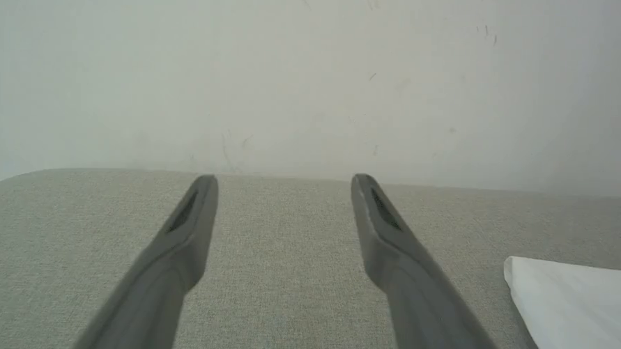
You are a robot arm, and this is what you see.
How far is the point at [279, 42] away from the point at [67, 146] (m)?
0.412 m
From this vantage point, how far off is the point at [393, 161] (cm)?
61.7 cm
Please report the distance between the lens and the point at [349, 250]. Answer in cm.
31.6 cm
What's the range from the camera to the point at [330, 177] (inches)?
24.6 in
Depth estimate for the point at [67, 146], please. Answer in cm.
57.2 cm
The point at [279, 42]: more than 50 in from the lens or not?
No
